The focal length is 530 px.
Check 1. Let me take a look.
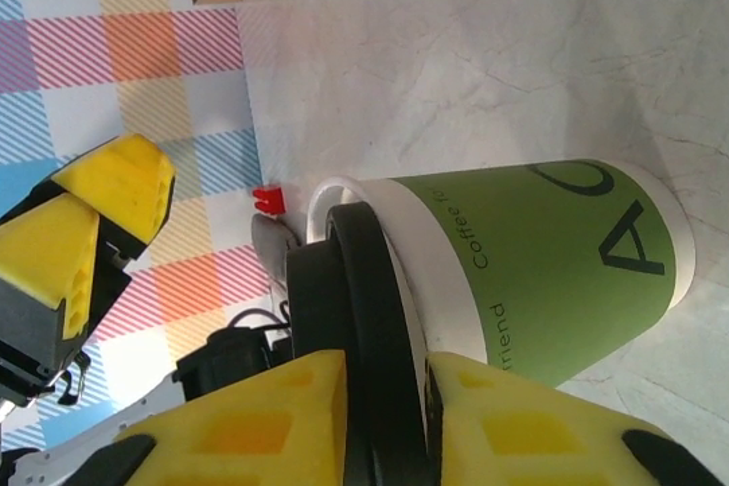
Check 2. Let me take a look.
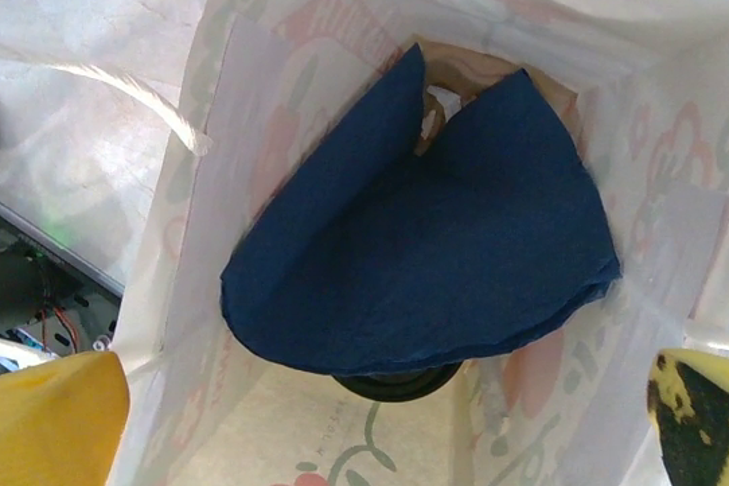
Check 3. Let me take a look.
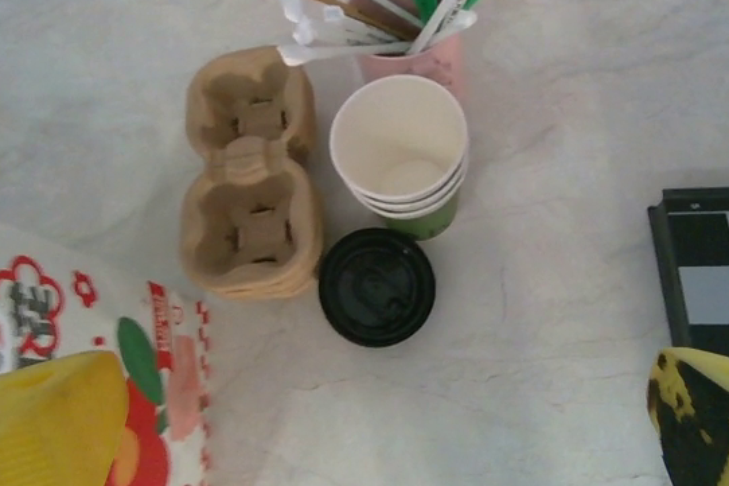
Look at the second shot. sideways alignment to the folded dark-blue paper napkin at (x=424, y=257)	right by 0.019 meters
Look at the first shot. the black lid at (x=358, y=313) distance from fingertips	0.018 meters
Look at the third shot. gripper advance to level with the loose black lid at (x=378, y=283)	0.273 meters
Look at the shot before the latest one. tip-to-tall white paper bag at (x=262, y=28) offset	left by 0.035 meters, up by 0.044 meters, forward by 0.088 meters
